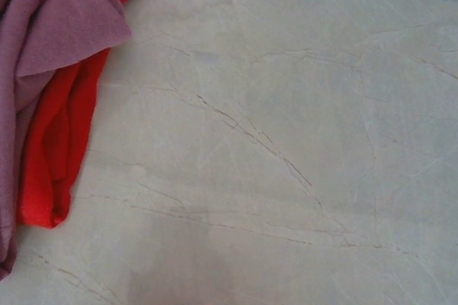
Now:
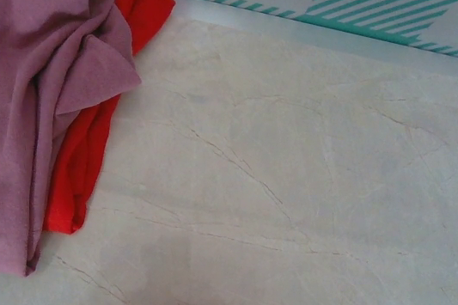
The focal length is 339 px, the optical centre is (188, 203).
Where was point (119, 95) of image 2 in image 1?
[105, 52]
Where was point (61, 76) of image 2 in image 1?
[22, 24]
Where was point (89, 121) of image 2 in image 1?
[67, 87]
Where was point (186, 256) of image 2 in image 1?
[194, 252]
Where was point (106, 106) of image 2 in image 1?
[88, 67]
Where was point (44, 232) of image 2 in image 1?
[19, 226]
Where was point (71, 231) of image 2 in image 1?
[53, 225]
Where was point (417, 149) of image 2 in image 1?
out of view
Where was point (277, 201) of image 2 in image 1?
[305, 183]
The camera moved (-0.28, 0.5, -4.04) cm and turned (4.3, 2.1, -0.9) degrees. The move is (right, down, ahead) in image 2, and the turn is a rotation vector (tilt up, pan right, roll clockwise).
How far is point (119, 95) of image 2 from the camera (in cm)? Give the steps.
Same point in image 1: (105, 52)
Lens distortion: small
With the camera's turn undone = (105, 52) rotated by (-4.3, -2.1, 0.9) degrees = (97, 79)
Disparity in x = 97 - 119 = -22 px
Pixels from centre = 97 - 188 = -91 px
Depth = (focal length · move right - pixels from centre · move ahead) / disparity = (339 · (-0.28) - (-91) · (-4.04)) / (-22) = (-94.92 - 367.64) / (-22) = -462.56 / (-22) = 21.0 cm
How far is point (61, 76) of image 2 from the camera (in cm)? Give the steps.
Same point in image 1: (22, 24)
Lens distortion: small
With the camera's turn undone = (22, 24) rotated by (-4.3, -2.1, 0.9) degrees = (15, 50)
Disparity in x = 15 - 61 = -46 px
Pixels from centre = 15 - 188 = -173 px
Depth = (focal length · move right - pixels from centre · move ahead) / disparity = (339 · (-0.28) - (-173) · (-4.04)) / (-46) = (-94.92 - 698.92) / (-46) = -793.84 / (-46) = 17.3 cm
